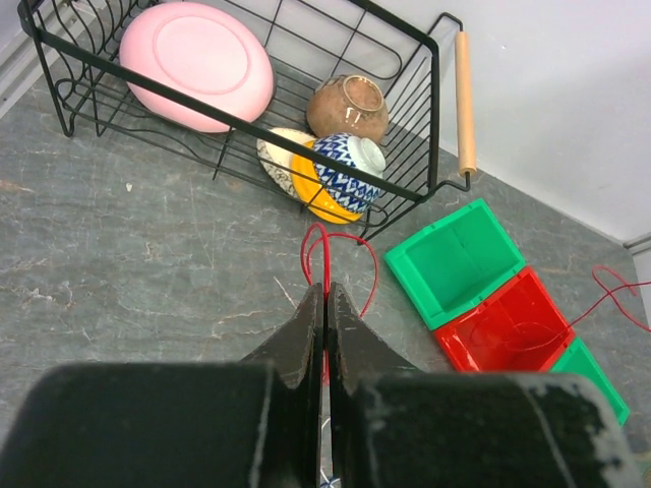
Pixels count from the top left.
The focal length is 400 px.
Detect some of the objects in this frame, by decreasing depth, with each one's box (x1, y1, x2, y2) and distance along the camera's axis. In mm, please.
black wire dish rack: [18, 0, 476, 239], 624 mm
red plastic bin: [433, 266, 576, 372], 620 mm
green plastic bin: [384, 199, 525, 330], 619 mm
green plastic bin: [550, 338, 630, 425], 562 mm
brown ceramic bowl: [306, 75, 389, 144], 554 mm
white speckled plate: [257, 128, 315, 198], 523 mm
pink bowl: [120, 2, 274, 132], 512 mm
yellow bowl: [290, 140, 362, 224], 505 mm
blue and white bowl: [312, 133, 386, 214], 498 mm

